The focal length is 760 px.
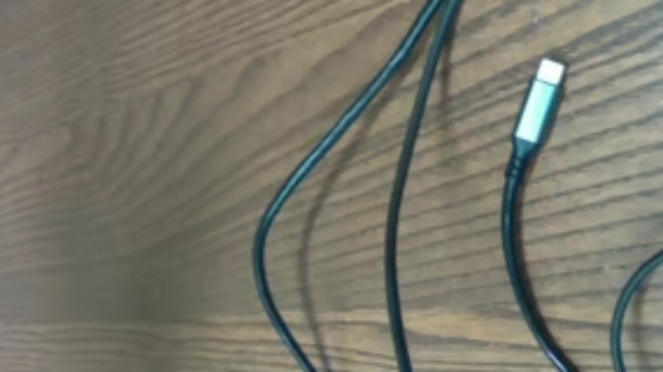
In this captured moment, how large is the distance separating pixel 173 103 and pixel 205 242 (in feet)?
0.239

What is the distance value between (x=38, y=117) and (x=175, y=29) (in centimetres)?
16.3

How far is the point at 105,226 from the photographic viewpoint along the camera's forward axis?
485mm

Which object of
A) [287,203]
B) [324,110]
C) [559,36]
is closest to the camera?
[559,36]

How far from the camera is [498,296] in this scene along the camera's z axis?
0.924 ft

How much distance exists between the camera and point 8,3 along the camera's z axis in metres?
0.508

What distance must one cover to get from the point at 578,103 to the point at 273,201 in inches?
6.34

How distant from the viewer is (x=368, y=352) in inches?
13.42

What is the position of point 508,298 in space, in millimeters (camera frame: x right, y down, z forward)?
(67, 43, 279)

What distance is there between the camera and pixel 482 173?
27.6 centimetres

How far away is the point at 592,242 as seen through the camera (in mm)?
248

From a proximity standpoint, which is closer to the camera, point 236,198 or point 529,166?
point 529,166

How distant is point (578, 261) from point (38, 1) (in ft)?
1.184

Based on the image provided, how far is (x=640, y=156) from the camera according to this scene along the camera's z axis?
9.04 inches

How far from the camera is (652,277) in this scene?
0.234 meters

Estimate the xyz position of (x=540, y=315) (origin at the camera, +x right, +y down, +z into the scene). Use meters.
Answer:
(0.078, 0.048, 0.269)

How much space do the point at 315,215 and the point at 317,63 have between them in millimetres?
67

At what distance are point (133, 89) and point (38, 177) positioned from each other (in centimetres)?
14.1

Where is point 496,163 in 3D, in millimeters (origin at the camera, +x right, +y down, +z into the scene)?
(60, -8, 271)

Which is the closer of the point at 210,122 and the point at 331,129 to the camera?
the point at 331,129

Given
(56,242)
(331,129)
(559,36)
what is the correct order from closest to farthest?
(559,36) → (331,129) → (56,242)

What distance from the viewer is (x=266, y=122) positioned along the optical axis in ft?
1.175

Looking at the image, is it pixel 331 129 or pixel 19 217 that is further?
pixel 19 217
